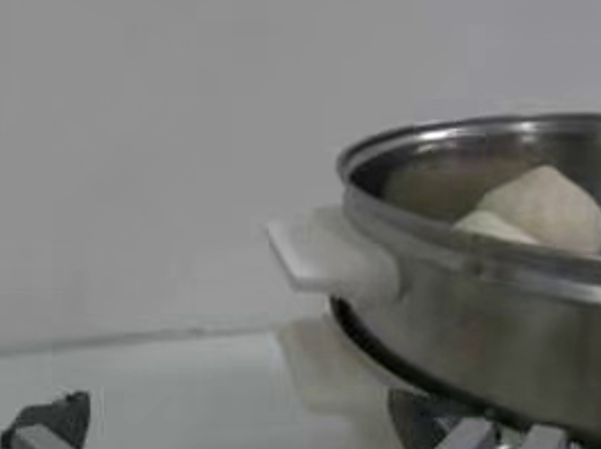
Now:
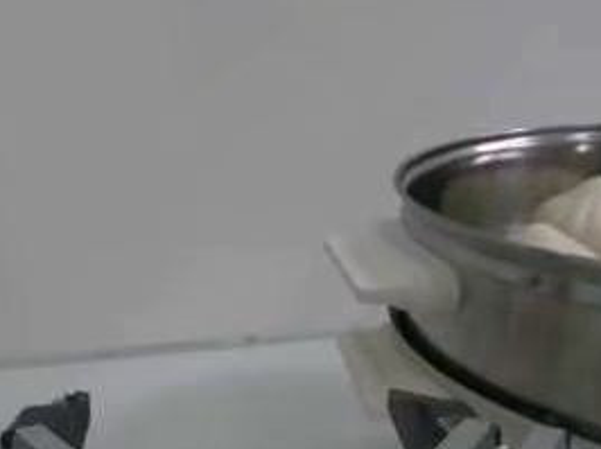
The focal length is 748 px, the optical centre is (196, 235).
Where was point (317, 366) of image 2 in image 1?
[256, 359]
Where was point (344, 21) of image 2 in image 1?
[293, 6]
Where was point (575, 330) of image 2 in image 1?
[515, 319]
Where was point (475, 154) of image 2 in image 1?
[419, 143]
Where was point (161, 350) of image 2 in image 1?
[103, 342]
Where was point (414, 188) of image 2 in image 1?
[358, 175]
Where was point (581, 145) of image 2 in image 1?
[526, 135]
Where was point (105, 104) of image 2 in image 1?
[46, 86]
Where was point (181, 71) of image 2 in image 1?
[126, 53]
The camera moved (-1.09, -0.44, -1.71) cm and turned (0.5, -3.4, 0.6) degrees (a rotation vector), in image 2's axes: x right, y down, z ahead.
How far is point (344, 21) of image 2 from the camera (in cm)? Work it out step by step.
Same point in image 1: (293, 6)
Lens distortion: small
With the camera's turn undone = (293, 6) rotated by (-0.5, 3.4, -0.6) degrees = (336, 10)
Parallax in y = 10 − 21 = -11 px
Pixels from centre = 10 − 235 = -225 px
Depth = (focal length × move down − pixels from centre × move ahead) ÷ parallax = (748 × (-0.44) − (-225) × (-1.71)) ÷ (-11) = (-329.12 − 384.75) ÷ (-11) = -713.87 ÷ (-11) = 64.9 cm
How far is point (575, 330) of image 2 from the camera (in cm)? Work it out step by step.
Same point in image 1: (515, 319)
Lens distortion: small
With the camera's turn undone = (515, 319) rotated by (-0.5, 3.4, -0.6) degrees = (570, 324)
Parallax in y = 324 − 330 = -6 px, too small to triangulate
Depth by eye ≈ 28.0 cm
